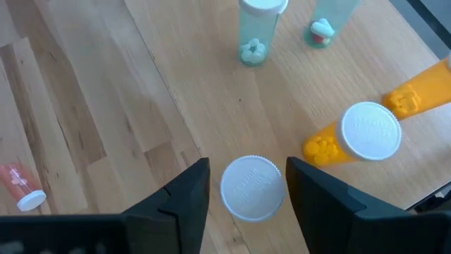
Scanning the photo from its right edge to its left, does the centre come after or before the bottle at pixel (361, 137)? after
Knock the bottle at pixel (361, 137) into the white cap at pixel (252, 186): which way does the white cap at pixel (252, 186) go on camera, right or left? left
